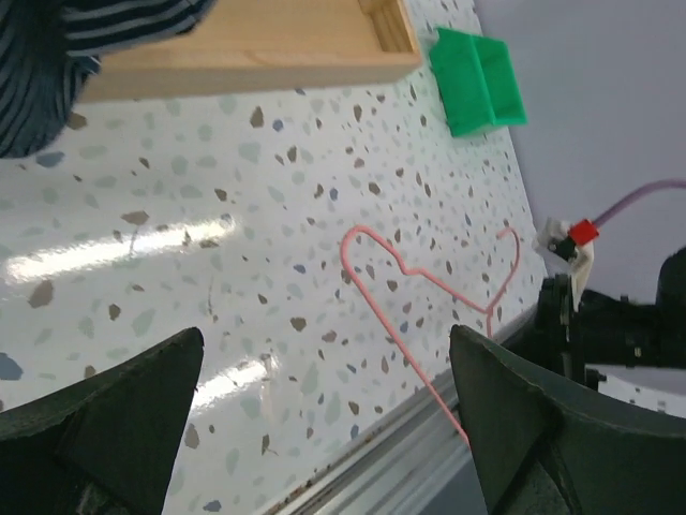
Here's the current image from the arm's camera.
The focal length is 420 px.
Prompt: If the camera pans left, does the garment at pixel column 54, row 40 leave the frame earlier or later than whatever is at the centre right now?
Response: later

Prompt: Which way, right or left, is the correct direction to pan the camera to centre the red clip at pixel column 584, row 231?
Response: right

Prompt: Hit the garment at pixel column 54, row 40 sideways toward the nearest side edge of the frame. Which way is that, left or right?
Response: left

